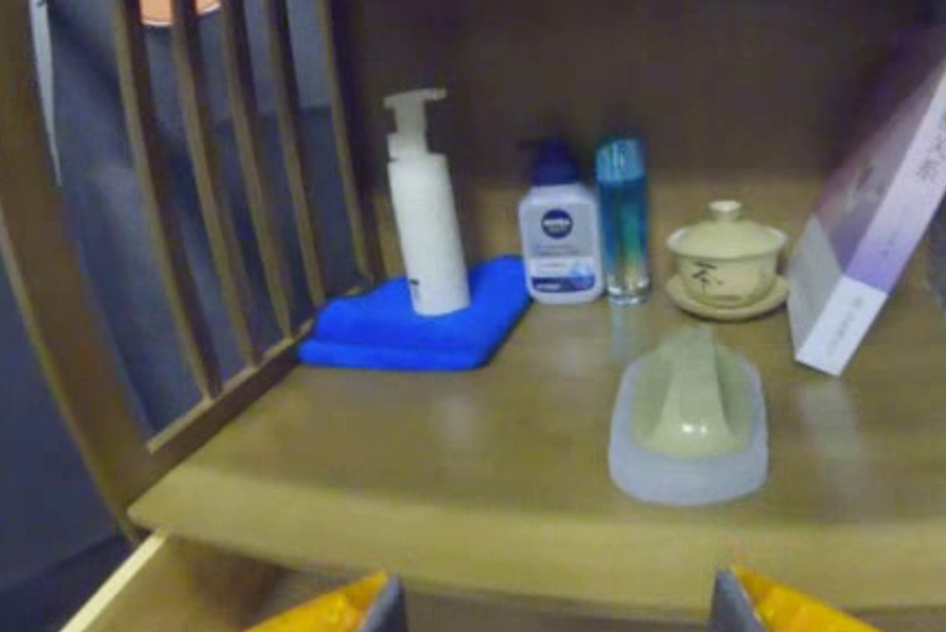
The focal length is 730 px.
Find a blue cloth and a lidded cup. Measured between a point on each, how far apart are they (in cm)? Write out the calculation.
Blue cloth: at (419, 333), depth ≈ 46.8 cm
Lidded cup: at (725, 258), depth ≈ 45.9 cm
Offset across the image ≈ 20.6 cm
Depth offset = 46.8 − 45.9 = 0.9 cm
Straight-line distance = √(offset across the image² + depth offset²) = √(20.6² + 0.9²) = 20.6 cm
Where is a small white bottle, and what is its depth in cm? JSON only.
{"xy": [559, 238], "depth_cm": 52.4}
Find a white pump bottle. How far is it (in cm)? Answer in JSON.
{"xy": [426, 209], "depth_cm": 49.4}
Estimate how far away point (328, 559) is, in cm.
28.5
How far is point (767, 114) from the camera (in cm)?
48.8
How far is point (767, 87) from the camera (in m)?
0.478
